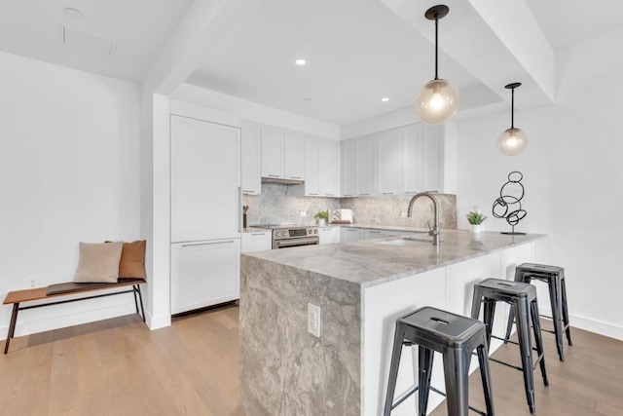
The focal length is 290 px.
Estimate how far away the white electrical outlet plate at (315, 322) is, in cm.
136.7
